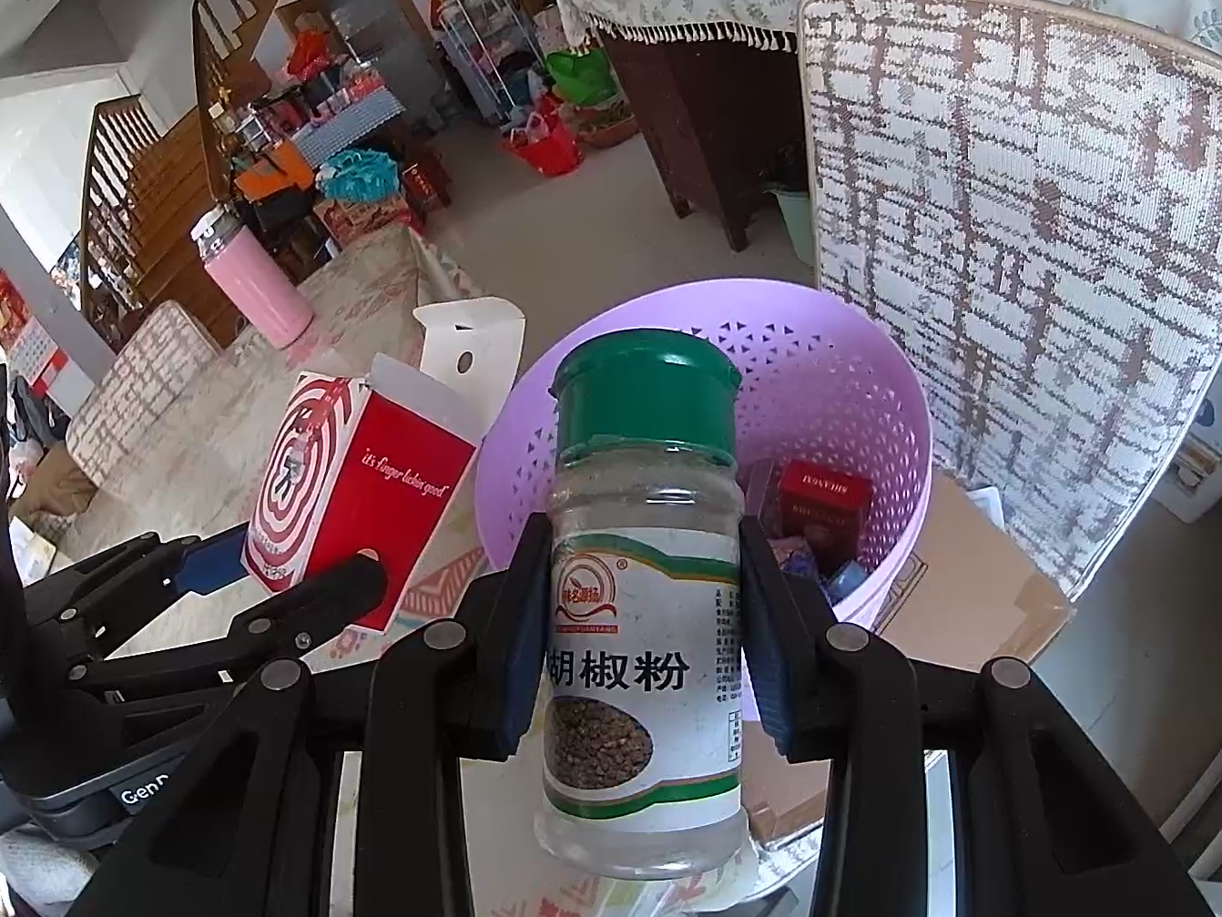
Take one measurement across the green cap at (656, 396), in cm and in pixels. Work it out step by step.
True span ≈ 3.8 cm
Edges: (554, 395), (735, 397)
Span in pixels = √((735 - 554)² + (397 - 395)²) = 181 px
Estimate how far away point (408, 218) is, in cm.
253.1
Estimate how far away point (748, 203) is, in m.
1.567
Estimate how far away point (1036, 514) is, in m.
0.412
